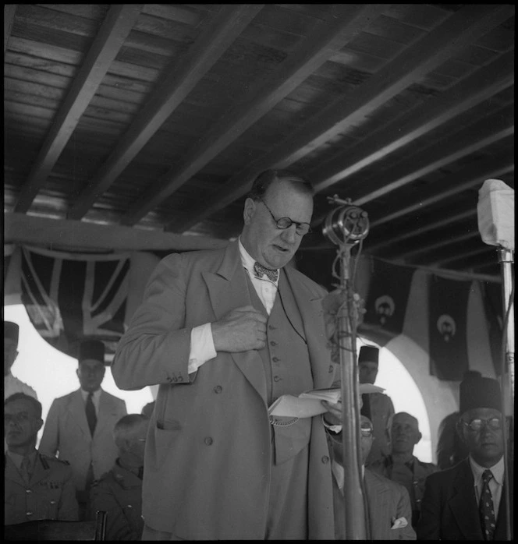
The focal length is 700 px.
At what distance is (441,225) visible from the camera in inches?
159

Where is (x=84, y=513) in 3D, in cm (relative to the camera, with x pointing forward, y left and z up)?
(453, 113, -157)

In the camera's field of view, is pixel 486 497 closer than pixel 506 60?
No

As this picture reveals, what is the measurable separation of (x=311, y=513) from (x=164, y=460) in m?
0.47

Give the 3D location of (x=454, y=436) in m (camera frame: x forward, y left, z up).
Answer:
(5.39, -1.51, -1.27)

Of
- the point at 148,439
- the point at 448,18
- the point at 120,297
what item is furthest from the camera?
the point at 120,297

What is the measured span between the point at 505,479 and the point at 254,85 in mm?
2199

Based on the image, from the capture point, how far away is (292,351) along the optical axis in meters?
2.25

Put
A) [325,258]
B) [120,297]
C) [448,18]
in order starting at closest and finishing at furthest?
[448,18] < [325,258] < [120,297]

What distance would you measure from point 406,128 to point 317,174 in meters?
0.64

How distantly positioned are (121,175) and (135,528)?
7.17ft

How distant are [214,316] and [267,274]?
284mm

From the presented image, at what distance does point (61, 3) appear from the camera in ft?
9.12

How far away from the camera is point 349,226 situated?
165 cm

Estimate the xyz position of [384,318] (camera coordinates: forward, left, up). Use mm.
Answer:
(5227, -943, -347)

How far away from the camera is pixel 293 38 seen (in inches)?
122

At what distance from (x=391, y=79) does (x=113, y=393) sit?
126 inches

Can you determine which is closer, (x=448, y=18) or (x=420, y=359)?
(x=448, y=18)

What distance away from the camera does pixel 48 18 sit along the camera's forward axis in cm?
300

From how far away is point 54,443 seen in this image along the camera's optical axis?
4.98 m

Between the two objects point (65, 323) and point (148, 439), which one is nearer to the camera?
point (148, 439)

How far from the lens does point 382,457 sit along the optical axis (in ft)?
16.7

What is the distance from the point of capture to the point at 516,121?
237 centimetres
